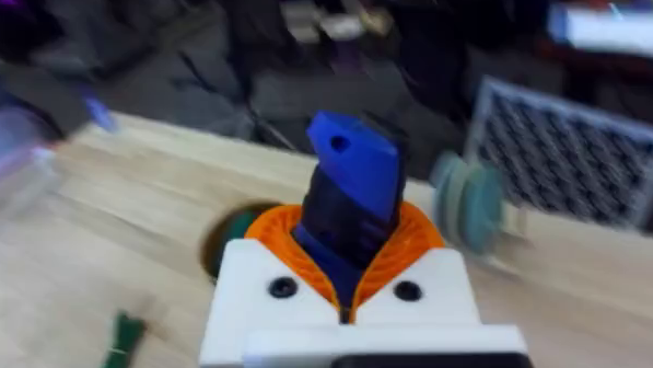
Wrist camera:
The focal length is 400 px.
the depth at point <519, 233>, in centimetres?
Approximately 56.3 cm.
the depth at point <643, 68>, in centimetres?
Approximately 106.5 cm.
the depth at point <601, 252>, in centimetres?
Approximately 53.1 cm.
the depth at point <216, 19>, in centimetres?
Approximately 436.1 cm.
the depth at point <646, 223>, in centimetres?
Approximately 160.6 cm.
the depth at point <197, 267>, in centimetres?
Approximately 60.9 cm.
